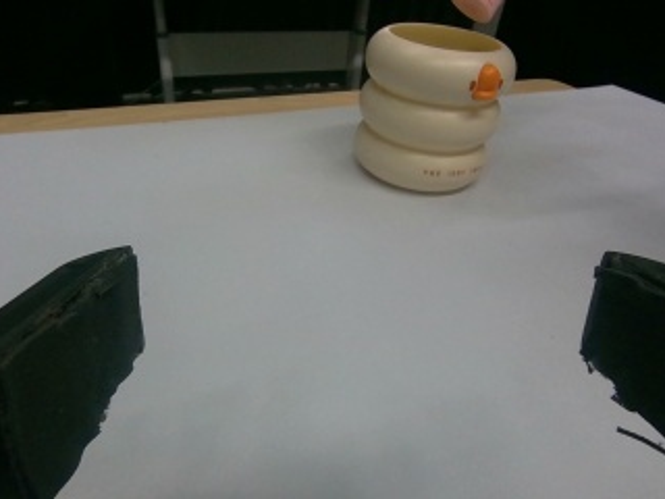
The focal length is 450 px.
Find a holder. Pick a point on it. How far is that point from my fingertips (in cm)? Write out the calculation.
Where the fingertips would meet: at (358, 280), depth ≈ 11.4 cm
Holder: at (431, 102), depth ≈ 29.1 cm
Forward = object depth - fingertip depth = 29.1 - 11.4 = 17.7 cm
Right of the fingertips ≈ 6.2 cm
Down from the fingertips ≈ -10.3 cm
Distance = sqrt(forward^2 + right^2 + down^2) = sqrt(17.7^2 + 6.2^2 + (-10.3)^2) = 21.4 cm
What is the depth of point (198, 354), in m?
0.202
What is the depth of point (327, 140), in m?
0.394
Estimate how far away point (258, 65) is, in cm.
174.7
